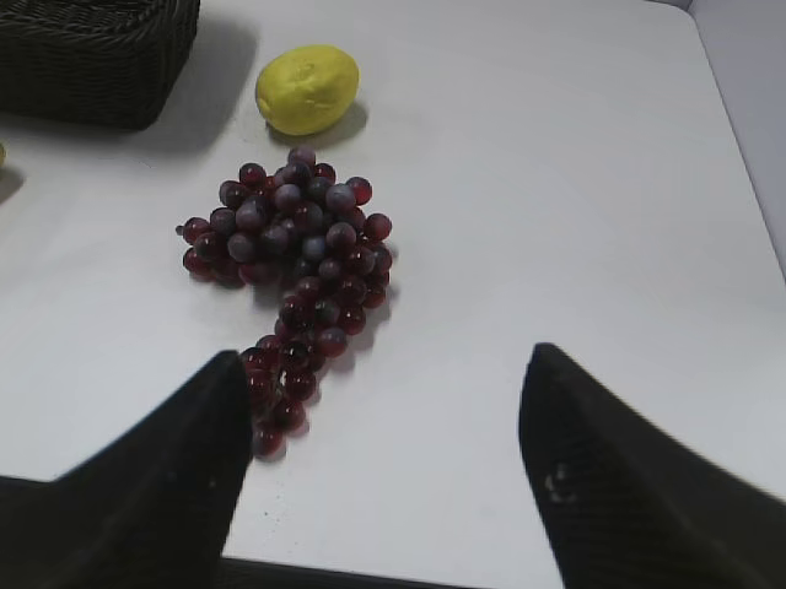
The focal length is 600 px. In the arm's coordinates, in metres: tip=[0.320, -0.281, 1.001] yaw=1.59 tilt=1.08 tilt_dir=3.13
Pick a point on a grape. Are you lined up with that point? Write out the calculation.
Grape: pixel (339, 196)
Where the gripper would land if lowered vertically: below the picture
Gap right in the picture ≈ -0.018 m
Gap up in the picture ≈ 0.202 m
Picture right, in the arm's axes = (cos(yaw), sin(yaw)) = (cos(1.59), sin(1.59)) = (-0.019, 1.000)
Picture up, in the arm's axes = (-sin(yaw), cos(yaw)) = (-1.000, -0.019)
Move = gap right × picture right + gap up × picture up = -0.018 × (-0.019, 1.000) + 0.202 × (-1.000, -0.019) = (-0.202, -0.022) m
Target = tip + move = (0.320, -0.281) + (-0.202, -0.022) = (0.118, -0.303) m
Length of the move = √((-0.202)² + (-0.022)²) = 0.203 m
Lined up (within 0.02 m)? 0.203 ≥ 0.02, so no
